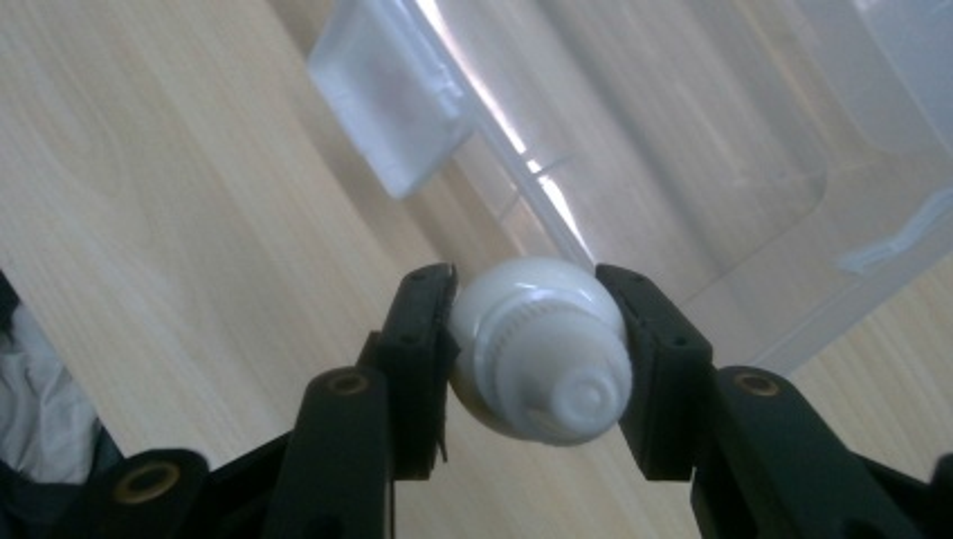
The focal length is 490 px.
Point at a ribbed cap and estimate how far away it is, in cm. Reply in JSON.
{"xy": [538, 337], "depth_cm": 7.4}
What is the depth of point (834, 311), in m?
0.27
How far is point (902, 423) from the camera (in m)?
0.27
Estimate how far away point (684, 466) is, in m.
0.08
